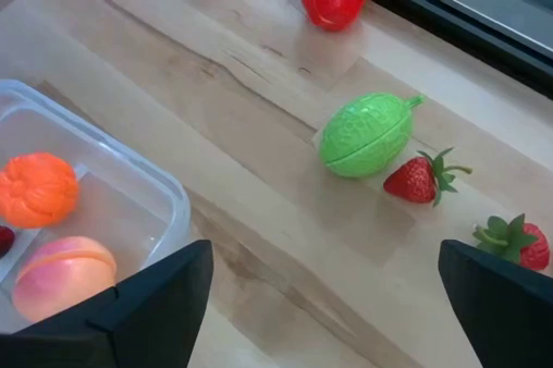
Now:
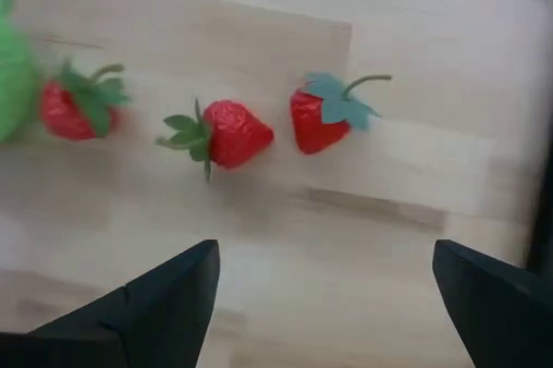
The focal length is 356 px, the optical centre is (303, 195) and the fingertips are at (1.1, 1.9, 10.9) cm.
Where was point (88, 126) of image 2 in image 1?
[431, 195]
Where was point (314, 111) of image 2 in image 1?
out of view
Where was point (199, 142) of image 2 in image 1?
[505, 242]
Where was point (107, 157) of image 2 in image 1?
[409, 219]
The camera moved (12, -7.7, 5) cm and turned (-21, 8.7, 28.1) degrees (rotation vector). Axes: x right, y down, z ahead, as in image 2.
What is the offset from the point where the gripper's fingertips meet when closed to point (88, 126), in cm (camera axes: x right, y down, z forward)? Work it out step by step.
Same point in image 1: (431, 195)
Lens distortion: small
With the camera's turn undone = (431, 195) rotated by (21, -8.7, -28.1) degrees = (335, 13)
Shift in x = 335 - 88 = 247 px
Pixels from centre = 335 - 303 = 32 px
Depth = (focal length * move right - pixels from centre * move ahead) / shift = (356 * 12 - 32 * 5) / 247 = (4272 - 160) / 247 = 4112 / 247 = 16.6 cm
Right of the camera = (x - centre x) * depth / focal length = (88 - 303) * 16.6 / 356 = -10.0 cm
Down from the camera = (y - centre y) * depth / focal length = (126 - 195) * 16.6 / 356 = -3.2 cm
From the fingertips = (right, down, depth) - fingertips = (-10.0, -3.2, 16.6) - (1.1, 1.9, 10.9) = (-11.1, -5.1, 5.7) cm
Would the fingertips close on that exact spot? no
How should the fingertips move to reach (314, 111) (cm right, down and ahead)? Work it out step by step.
Same point in image 1: out of view, so can't triangulate
Estimated depth ≈ 16.0 cm
Right of the camera = (x - centre x) * depth / focal length = (314 - 303) * 16.0 / 356 = 0.5 cm
Down from the camera = (y - centre y) * depth / focal length = (111 - 195) * 16.0 / 356 = -3.8 cm
From the fingertips = (right, down, depth) - fingertips = (0.5, -3.8, 16.0) - (1.1, 1.9, 10.9) = (-0.6, -5.7, 5.1) cm
Would the fingertips close on that exact spot? no
